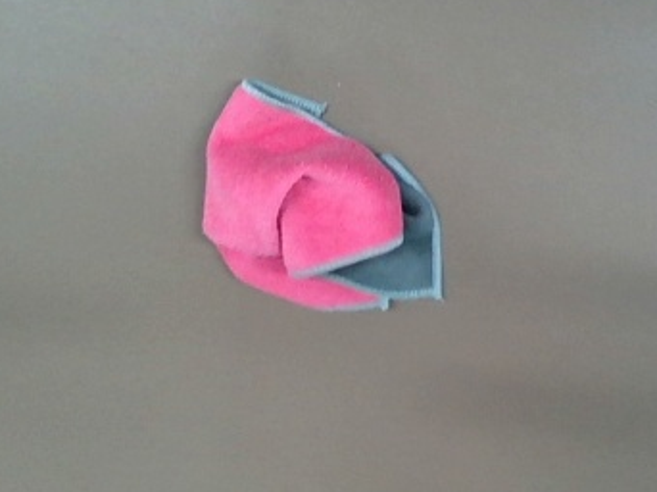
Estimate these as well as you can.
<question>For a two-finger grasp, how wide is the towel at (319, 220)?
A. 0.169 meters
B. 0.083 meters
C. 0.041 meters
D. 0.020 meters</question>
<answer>A</answer>
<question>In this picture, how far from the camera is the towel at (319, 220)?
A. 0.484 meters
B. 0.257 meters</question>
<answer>A</answer>
